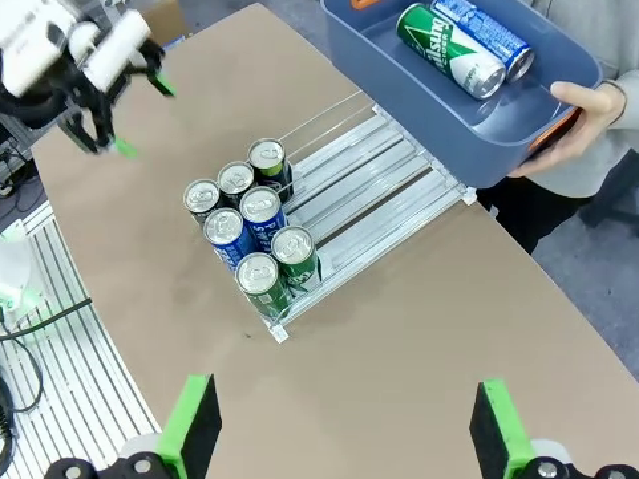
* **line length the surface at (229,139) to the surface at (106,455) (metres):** 0.615
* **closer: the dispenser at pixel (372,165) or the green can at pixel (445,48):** green can
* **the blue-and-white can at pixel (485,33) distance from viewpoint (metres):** 0.492
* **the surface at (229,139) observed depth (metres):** 0.825
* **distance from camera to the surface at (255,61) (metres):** 0.901
